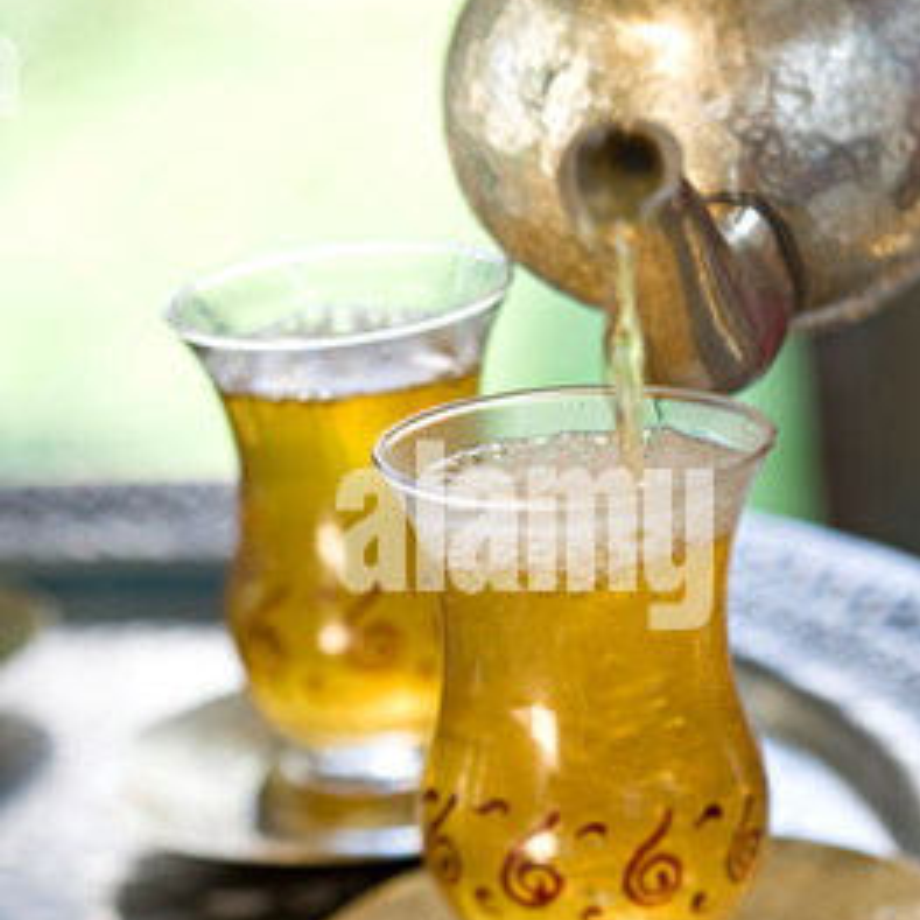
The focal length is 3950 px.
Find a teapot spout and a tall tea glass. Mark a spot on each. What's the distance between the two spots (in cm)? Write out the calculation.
Teapot spout: at (687, 257), depth ~ 53.7 cm
Tall tea glass: at (592, 732), depth ~ 57.2 cm
Difference in the image plane ~ 6.7 cm
Depth difference = 57.2 - 53.7 = 3.5 cm
Total distance = sqrt(difference in the image plane**2 + depth difference**2) = sqrt(6.7**2 + 3.5**2) = 7.6 cm
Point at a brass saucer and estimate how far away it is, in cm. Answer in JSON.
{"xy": [792, 918], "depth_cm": 63.5}
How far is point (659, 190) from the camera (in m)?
0.52
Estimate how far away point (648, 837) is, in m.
0.58
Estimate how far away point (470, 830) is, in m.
0.58
